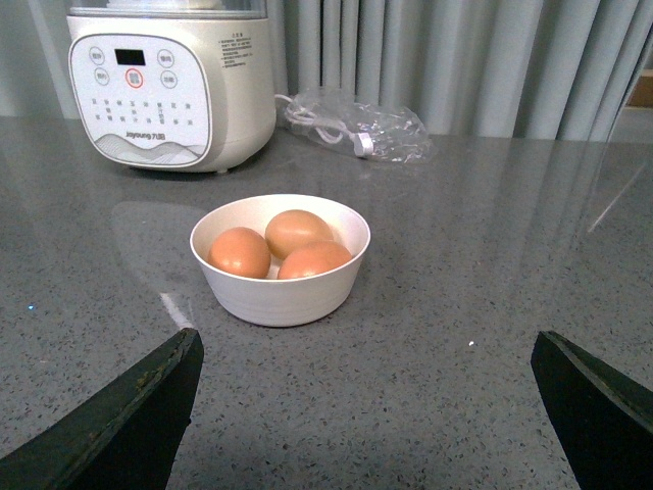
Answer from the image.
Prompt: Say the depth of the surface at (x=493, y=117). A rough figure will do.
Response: About 665mm.

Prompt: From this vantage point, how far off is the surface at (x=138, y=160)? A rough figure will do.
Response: About 447mm.

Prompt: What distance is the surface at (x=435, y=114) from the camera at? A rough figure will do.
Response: About 674mm.

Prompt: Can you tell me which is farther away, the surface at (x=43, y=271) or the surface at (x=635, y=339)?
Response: The surface at (x=43, y=271).

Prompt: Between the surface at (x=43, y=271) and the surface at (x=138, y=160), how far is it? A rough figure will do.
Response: About 179mm.

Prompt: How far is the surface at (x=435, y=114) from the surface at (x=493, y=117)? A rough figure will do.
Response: About 95mm.

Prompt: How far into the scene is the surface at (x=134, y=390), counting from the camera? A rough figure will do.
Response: About 75mm.

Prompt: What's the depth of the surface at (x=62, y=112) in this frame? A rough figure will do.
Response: About 728mm.

